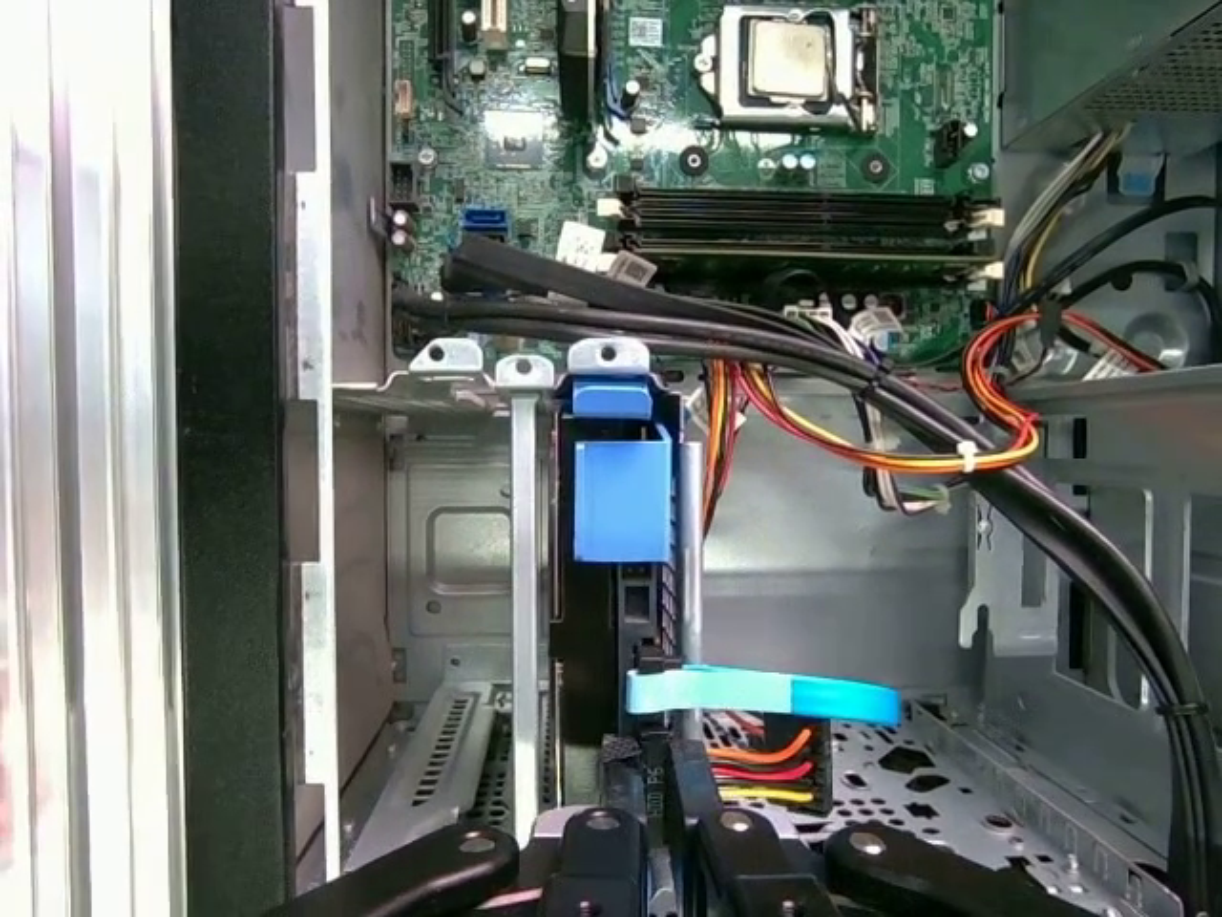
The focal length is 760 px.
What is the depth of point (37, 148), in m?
0.30
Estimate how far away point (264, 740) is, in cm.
14.2
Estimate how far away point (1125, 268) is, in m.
0.32
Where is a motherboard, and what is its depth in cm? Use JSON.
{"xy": [778, 153], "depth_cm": 30.3}
